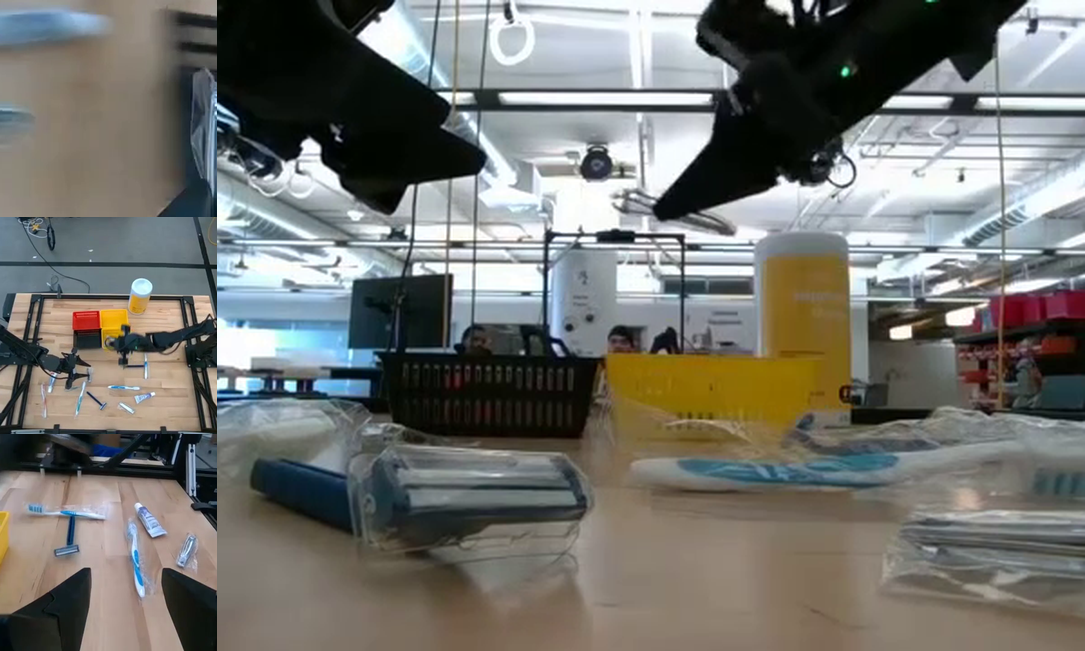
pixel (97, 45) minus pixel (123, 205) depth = 0.080 meters
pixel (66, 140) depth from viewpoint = 0.283 meters
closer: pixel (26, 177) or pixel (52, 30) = pixel (26, 177)
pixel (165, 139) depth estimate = 0.292 meters
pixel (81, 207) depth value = 0.256 meters
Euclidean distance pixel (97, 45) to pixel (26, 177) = 0.129 meters
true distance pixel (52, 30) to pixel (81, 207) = 0.142 meters
